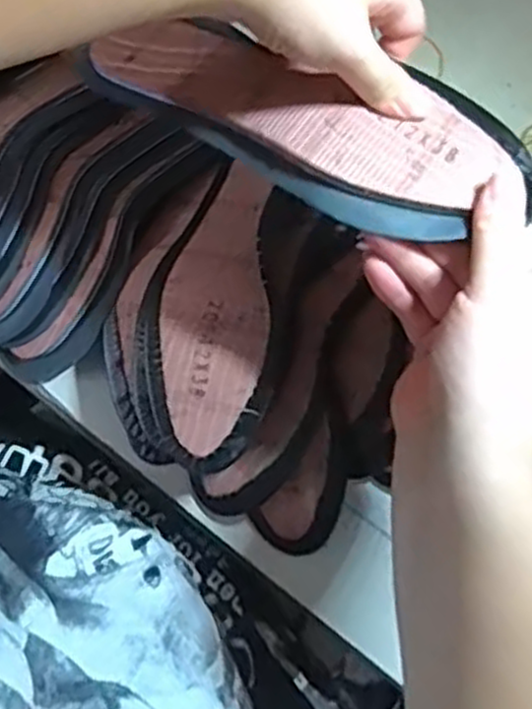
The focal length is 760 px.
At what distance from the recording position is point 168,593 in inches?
16.62

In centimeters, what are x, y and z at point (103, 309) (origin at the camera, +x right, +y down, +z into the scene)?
(-10.5, -3.1, 48.4)

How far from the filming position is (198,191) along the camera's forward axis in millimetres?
501

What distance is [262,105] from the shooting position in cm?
35.0

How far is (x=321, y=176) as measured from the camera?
34.2 cm

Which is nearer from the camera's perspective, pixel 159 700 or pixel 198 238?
pixel 159 700

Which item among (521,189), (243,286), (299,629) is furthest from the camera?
(299,629)

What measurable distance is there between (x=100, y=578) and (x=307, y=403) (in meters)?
0.157

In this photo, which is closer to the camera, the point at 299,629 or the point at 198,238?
the point at 198,238

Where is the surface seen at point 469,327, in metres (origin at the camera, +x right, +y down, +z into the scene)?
(0.077, -0.013, 0.307)

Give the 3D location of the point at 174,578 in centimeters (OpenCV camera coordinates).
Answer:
(-5.0, 11.3, 43.1)

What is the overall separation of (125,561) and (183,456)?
0.062 meters

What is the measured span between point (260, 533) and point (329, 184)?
0.792ft

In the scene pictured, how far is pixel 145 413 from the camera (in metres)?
0.456

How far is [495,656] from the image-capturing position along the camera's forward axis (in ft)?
0.967

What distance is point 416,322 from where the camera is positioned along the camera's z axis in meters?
0.365

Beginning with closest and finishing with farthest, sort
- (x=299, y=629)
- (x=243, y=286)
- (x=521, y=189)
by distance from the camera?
(x=521, y=189)
(x=243, y=286)
(x=299, y=629)

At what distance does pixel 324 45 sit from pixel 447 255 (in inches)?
4.28

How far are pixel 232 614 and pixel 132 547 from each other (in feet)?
0.412

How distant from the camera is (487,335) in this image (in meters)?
0.305

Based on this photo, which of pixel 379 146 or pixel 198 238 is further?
pixel 198 238

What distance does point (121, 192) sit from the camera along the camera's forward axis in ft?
1.622

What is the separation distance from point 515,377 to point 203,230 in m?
0.219
